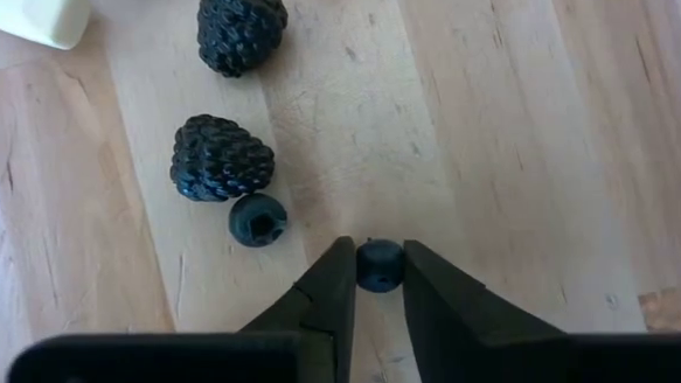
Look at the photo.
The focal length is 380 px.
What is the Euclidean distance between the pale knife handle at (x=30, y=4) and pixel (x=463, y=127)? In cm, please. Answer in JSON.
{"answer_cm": 12.4}

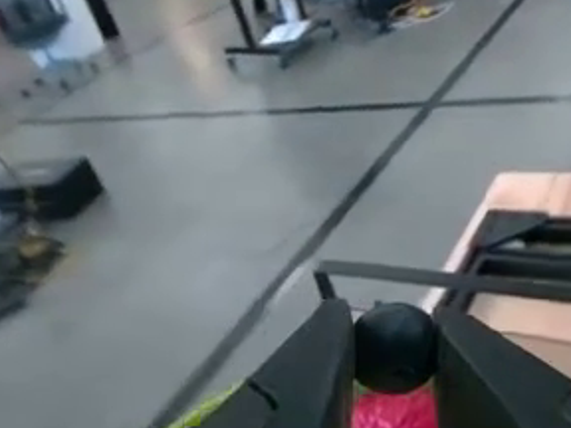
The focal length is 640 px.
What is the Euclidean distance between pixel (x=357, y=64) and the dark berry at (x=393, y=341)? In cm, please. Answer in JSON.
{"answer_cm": 394.6}

